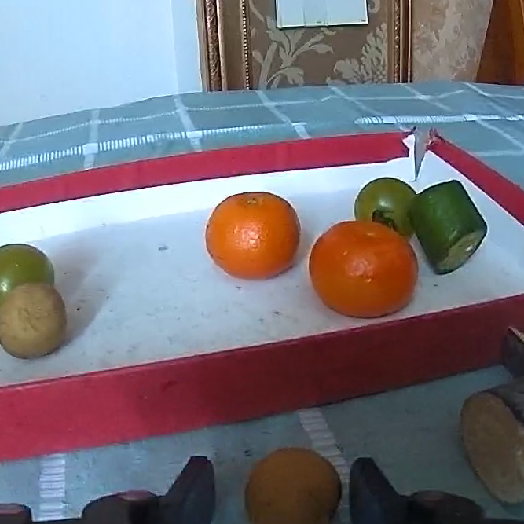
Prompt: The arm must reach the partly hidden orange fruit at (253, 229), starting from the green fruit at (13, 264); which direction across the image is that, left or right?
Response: right

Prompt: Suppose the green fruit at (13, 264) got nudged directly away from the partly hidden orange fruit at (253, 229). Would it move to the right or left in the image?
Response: left

